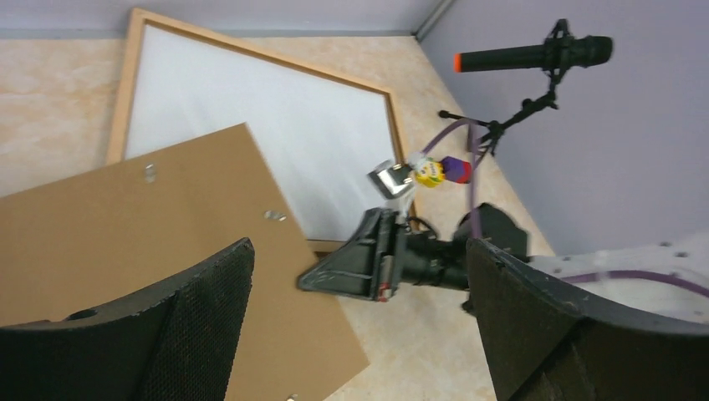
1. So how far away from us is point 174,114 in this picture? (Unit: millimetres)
About 463 millimetres.
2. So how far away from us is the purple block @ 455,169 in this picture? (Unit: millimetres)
About 677 millimetres.
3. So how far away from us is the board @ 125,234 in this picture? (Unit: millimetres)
About 330 millimetres.
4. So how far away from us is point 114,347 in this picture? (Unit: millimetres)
About 62 millimetres.
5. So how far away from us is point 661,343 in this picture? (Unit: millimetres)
About 54 millimetres.
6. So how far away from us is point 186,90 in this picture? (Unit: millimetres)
About 486 millimetres.
